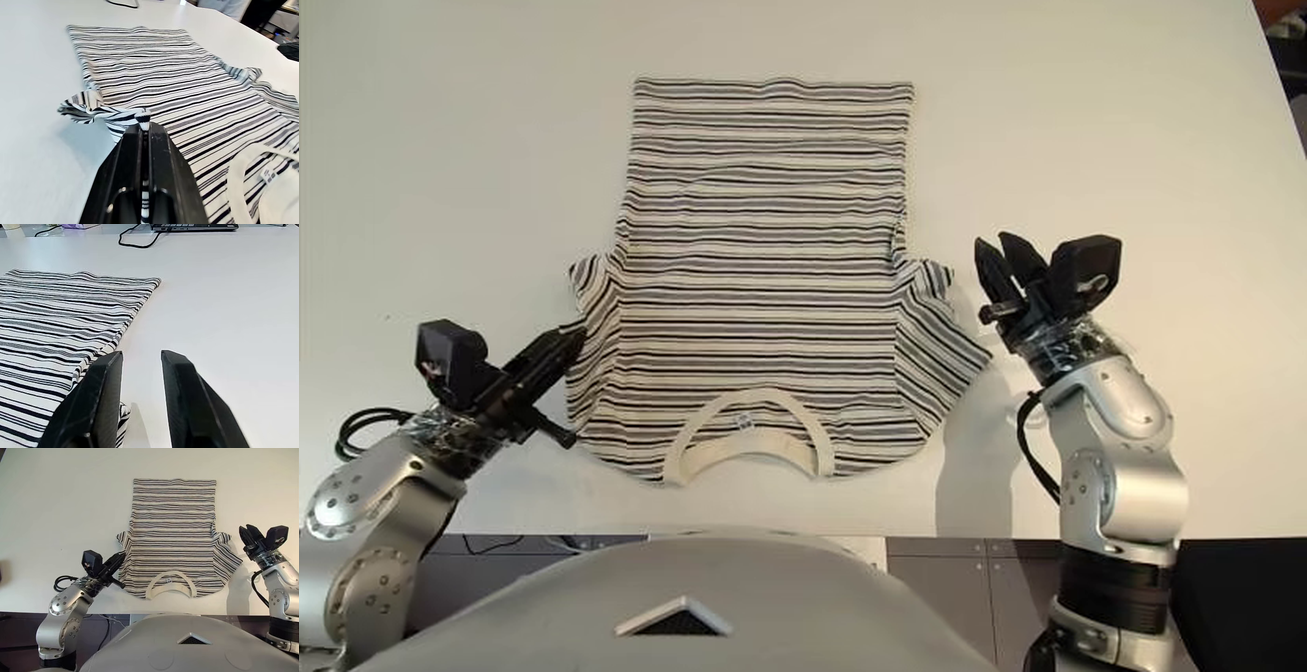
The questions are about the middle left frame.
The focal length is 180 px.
**Question:** What depth would a depth sensor at the camera report for the spot at pixel (250, 358)?
**Answer:** 18.5 cm

**Question:** How far is the spot at pixel (189, 294) from the spot at pixel (56, 263)?
**Answer:** 32.3 cm

**Question:** I'd like the distance from the camera to the spot at pixel (56, 263).
**Answer:** 41.7 cm

**Question:** What depth would a depth sensor at the camera report for the spot at pixel (189, 294)?
**Answer:** 28.6 cm

**Question:** farther from camera: the spot at pixel (294, 365) or the spot at pixel (94, 278)?
**Answer:** The spot at pixel (94, 278)

**Question:** The spot at pixel (89, 273) or the spot at pixel (22, 302), farther from camera?
**Answer:** The spot at pixel (89, 273)

